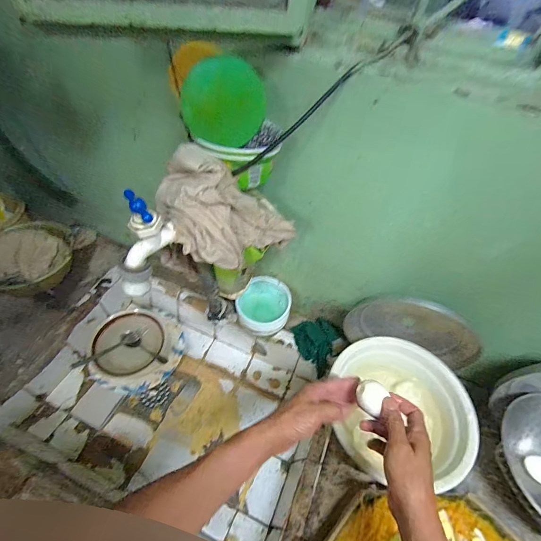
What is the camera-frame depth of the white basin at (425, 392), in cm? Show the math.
Edges: (385, 336), (385, 485)
True span parallel to the image plane: about 27.7 cm
Span in the image = 485 - 336 = 149 px
Focal length: about 310 px
Distance = focal length * true span / span in the image = 310 * 27.7 / 149 = 57.6 cm
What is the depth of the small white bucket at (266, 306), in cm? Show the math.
Edges: (263, 275), (263, 336)
True span parallel to the image plane: about 13.2 cm
Span in the image = 336 - 275 = 61 px
Distance = focal length * true span / span in the image = 310 * 13.2 / 61 = 67.1 cm
